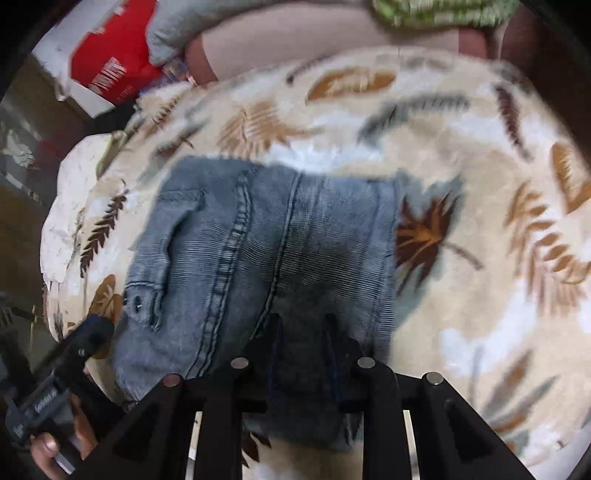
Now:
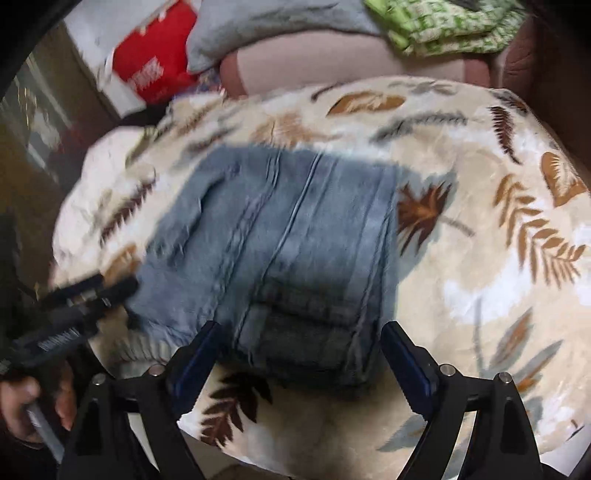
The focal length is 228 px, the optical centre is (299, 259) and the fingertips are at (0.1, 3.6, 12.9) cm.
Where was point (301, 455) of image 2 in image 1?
out of view
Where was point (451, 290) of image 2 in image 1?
[452, 339]
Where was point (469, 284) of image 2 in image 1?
[472, 331]
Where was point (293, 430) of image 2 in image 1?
[294, 469]
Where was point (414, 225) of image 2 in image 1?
[414, 256]
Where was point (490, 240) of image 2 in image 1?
[498, 273]
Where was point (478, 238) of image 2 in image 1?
[486, 273]
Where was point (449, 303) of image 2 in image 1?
[448, 354]
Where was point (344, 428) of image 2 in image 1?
[340, 471]
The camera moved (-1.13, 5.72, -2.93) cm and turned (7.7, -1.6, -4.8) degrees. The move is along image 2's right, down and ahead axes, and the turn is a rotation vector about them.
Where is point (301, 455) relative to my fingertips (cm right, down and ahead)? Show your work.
Match in image 1: out of view, so can't triangulate
Depth by eye ≈ 11.2 cm
Right of the camera ≈ 0.1 cm
Down from the camera ≈ 13.2 cm
Offset = (right, down, depth) - fingertips = (0.1, 13.2, 11.2) - (0.1, 3.6, 12.9) = (0.0, 9.6, -1.7) cm
Would the fingertips close on that exact spot? no
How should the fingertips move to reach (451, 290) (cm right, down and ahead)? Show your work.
Match in image 1: (452, 339)
Lens distortion: too large to triangulate
Depth by eye ≈ 14.6 cm
Right of the camera ≈ 11.6 cm
Down from the camera ≈ 2.3 cm
Offset = (right, down, depth) - fingertips = (11.6, 2.3, 14.6) - (0.1, 3.6, 12.9) = (11.5, -1.3, 1.7) cm
Would the fingertips close on that exact spot? no
